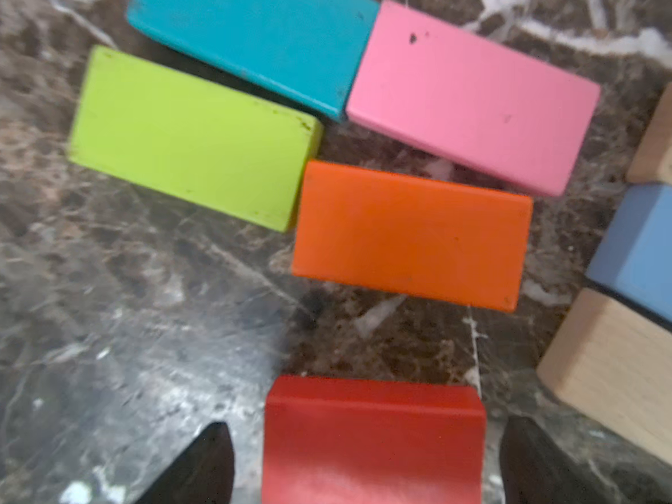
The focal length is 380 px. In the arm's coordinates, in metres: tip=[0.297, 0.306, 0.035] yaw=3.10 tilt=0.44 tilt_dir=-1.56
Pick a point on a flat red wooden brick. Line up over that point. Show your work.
Flat red wooden brick: pixel (372, 451)
Where the gripper would land: (372, 424)
Gap right in the picture ~ 0.000 m
Gap up in the picture ~ -0.007 m
Picture right, in the arm's axes = (cos(yaw), sin(yaw)) = (cos(3.10), sin(3.10)) = (-0.999, 0.042)
Picture up, in the arm's axes = (-sin(yaw), cos(yaw)) = (-0.042, -0.999)
Move = gap right * picture right + gap up * picture up = 0.000 * (-0.999, 0.042) + (-0.007) * (-0.042, -0.999) = (0.000, 0.007) m
Target = tip + move = (0.297, 0.306) + (0.000, 0.007) = (0.297, 0.313) m
Length of the move = sqrt(0.000**2 + 0.007**2) = 0.007 m
Lined up already (within 0.02 m)? 0.007 < 0.02, so yes
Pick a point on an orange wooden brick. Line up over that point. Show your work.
Orange wooden brick: pixel (410, 238)
Where the gripper would land: (372, 424)
Gap right in the picture ~ 0.009 m
Gap up in the picture ~ 0.046 m
Picture right, in the arm's axes = (cos(yaw), sin(yaw)) = (cos(3.10), sin(3.10)) = (-0.999, 0.042)
Picture up, in the arm's axes = (-sin(yaw), cos(yaw)) = (-0.042, -0.999)
Move = gap right * picture right + gap up * picture up = 0.009 * (-0.999, 0.042) + 0.046 * (-0.042, -0.999) = (-0.011, -0.046) m
Target = tip + move = (0.297, 0.306) + (-0.011, -0.046) = (0.286, 0.260) m
Length of the move = sqrt((-0.011)**2 + (-0.046)**2) = 0.047 m
Lined up already (within 0.02 m)? 0.047 >= 0.02, so no
